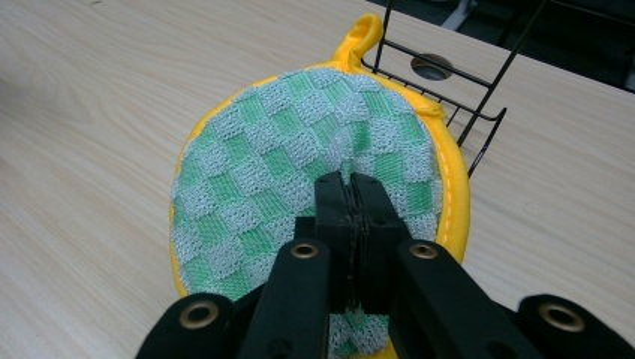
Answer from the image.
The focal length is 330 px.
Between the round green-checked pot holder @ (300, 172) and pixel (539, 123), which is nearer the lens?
the round green-checked pot holder @ (300, 172)

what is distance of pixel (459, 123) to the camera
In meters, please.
roughly 0.331 meters

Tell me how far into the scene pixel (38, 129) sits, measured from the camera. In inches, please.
roughly 12.7 inches

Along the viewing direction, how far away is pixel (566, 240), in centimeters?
roughly 26.3 centimeters

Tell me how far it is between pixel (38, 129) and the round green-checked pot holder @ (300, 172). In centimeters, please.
roughly 34.3 centimeters

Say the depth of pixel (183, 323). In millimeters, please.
roughly 55 millimeters

